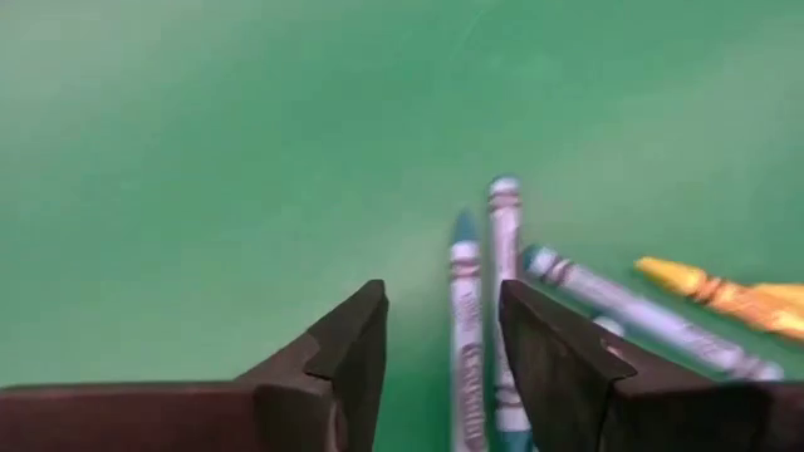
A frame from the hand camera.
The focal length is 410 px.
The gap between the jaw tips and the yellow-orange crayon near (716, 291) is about 0.093 metres.
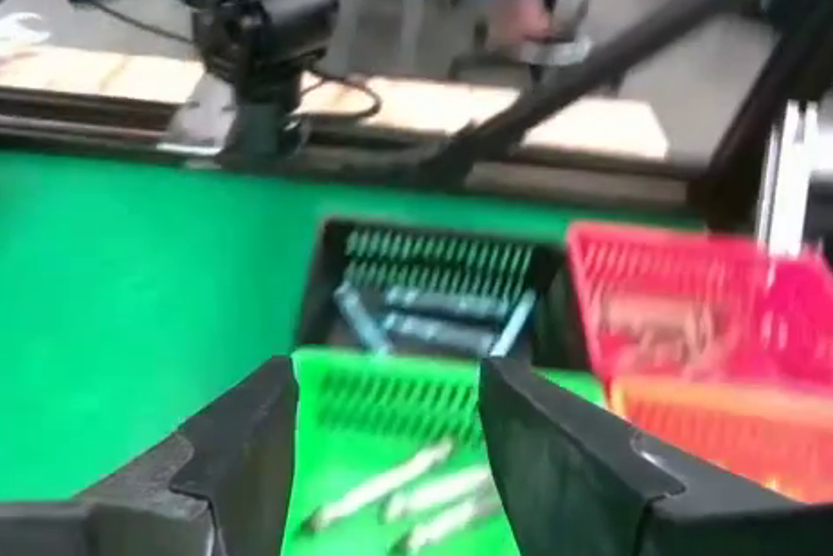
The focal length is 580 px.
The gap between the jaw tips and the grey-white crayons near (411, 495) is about 0.201 metres.
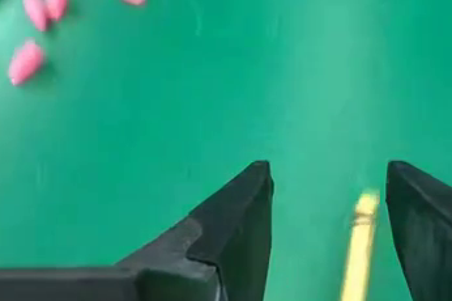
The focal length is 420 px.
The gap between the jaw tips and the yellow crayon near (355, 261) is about 0.084 metres.
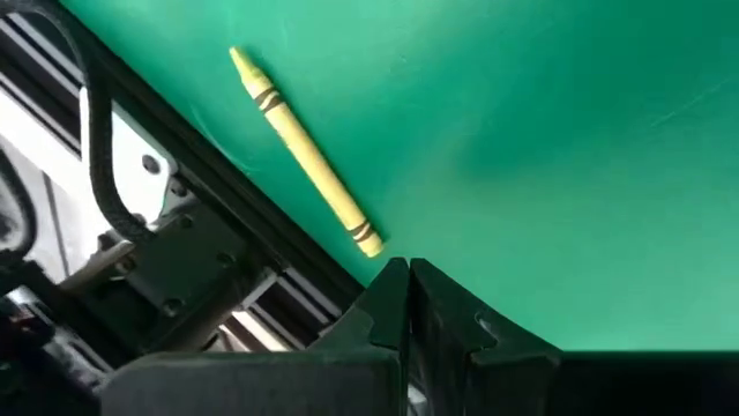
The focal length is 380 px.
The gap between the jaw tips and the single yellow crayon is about 0.074 metres.
